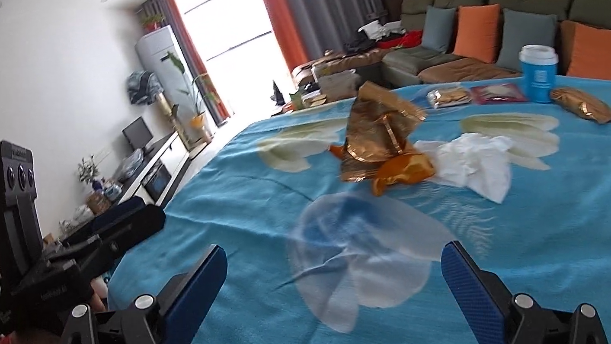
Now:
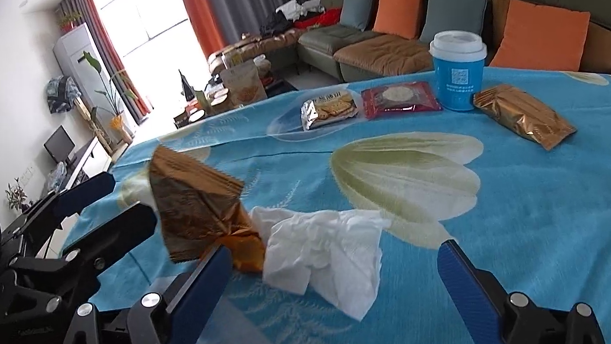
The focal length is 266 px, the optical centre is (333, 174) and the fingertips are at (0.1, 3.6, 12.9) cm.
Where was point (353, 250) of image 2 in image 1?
[495, 158]
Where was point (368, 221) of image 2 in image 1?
[503, 142]
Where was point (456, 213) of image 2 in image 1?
[547, 153]
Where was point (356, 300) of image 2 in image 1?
[497, 188]
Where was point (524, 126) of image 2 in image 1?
[584, 109]
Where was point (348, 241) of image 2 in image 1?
[492, 153]
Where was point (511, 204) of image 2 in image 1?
[580, 152]
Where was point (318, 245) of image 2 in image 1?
[472, 157]
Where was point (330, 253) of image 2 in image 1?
[480, 161]
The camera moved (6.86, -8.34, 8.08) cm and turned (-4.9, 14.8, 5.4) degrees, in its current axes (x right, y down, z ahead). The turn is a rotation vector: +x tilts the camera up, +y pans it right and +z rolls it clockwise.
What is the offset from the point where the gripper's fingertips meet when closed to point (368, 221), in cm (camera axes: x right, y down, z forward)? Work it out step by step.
Same point in image 1: (503, 142)
Lens distortion: too large to triangulate
Estimated depth ≈ 14.5 cm
Right of the camera = (x - centre x) × depth / focal length = (368 - 333) × 14.5 / 266 = 1.9 cm
Down from the camera = (y - centre y) × depth / focal length = (221 - 174) × 14.5 / 266 = 2.6 cm
Offset = (right, down, depth) - fingertips = (1.9, 2.6, 14.5) - (0.1, 3.6, 12.9) = (1.8, -1.0, 1.6) cm
If I closed now, would that point be between the fingertips? no
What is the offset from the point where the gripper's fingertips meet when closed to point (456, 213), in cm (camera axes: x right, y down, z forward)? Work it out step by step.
Same point in image 1: (547, 153)
Lens distortion: too large to triangulate
Estimated depth ≈ 16.5 cm
Right of the camera ≈ 8.3 cm
Down from the camera ≈ 2.6 cm
Offset = (right, down, depth) - fingertips = (8.3, 2.6, 16.5) - (0.1, 3.6, 12.9) = (8.2, -1.0, 3.6) cm
If I closed now, would that point be between the fingertips? no
